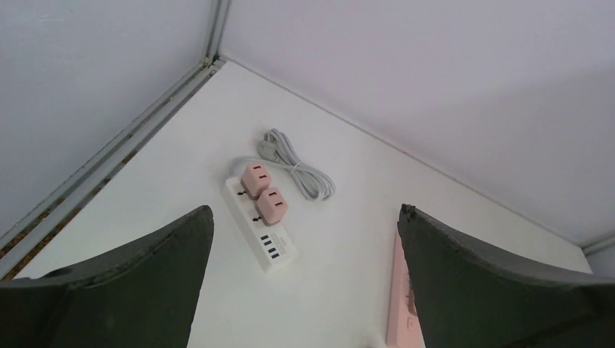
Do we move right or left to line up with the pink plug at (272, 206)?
left
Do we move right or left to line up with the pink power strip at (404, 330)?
right
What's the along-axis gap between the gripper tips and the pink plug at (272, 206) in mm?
Around 163 millimeters to go.
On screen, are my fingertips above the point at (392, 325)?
Yes.
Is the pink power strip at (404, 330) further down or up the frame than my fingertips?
The pink power strip at (404, 330) is further down in the frame.
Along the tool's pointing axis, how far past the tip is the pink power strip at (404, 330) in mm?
33 millimeters.
